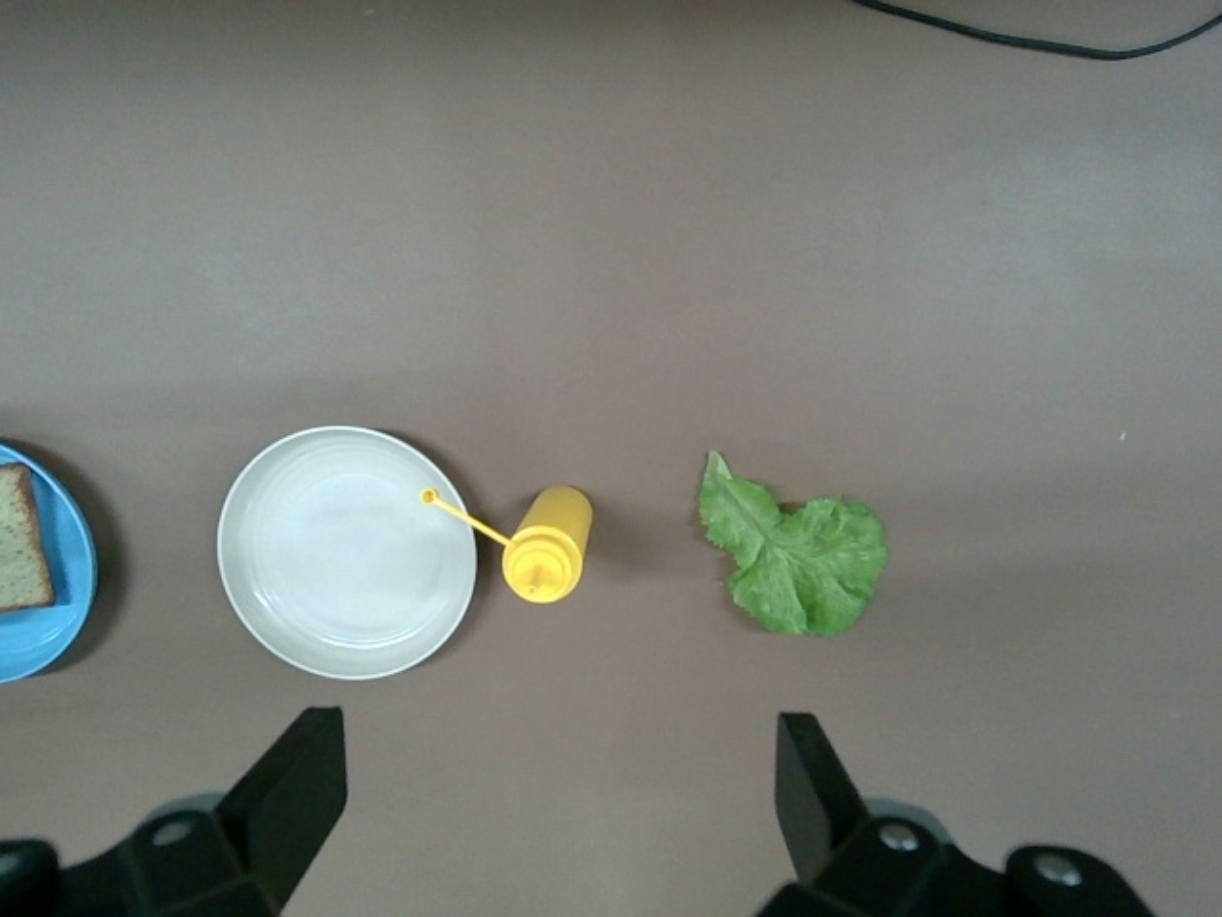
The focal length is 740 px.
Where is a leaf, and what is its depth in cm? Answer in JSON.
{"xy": [812, 562], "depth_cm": 56.5}
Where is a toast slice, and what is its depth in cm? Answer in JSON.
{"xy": [27, 587], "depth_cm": 56.3}
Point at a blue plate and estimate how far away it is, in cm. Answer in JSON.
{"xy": [35, 635], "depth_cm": 58.2}
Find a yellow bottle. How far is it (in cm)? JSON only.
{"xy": [545, 553], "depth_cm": 42.7}
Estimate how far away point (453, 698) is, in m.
0.598
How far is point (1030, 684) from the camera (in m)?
0.589
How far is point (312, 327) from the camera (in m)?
0.558
